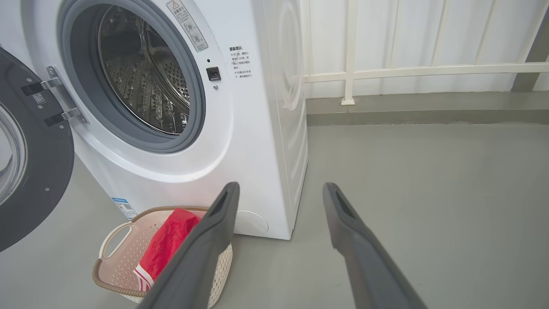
Prompt: Let me know the depth of the surface at (85, 94). In cm, please. Answer in JSON.
Response: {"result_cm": 44.2}

Prompt: Tell me how far into the scene the white railing at (408, 69) sits, measured from the camera. In cm, please. Answer in JSON.
Response: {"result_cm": 95.3}

Prompt: Quick one: how much further out is the surface at (176, 86) than the surface at (84, 44)? In cm, please. Answer in JSON.
Response: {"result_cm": 29.2}

Prompt: the depth at the surface at (226, 31)? In cm, please. Answer in JSON.
Response: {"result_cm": 29.5}

Prompt: How far away from the viewer does the surface at (406, 57) sit? In cm, please. Answer in JSON.
Response: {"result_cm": 95.1}

Prompt: What is the distance between the camera and the surface at (396, 249)? In cm, please. Answer in JSON.
Response: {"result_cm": 49.1}

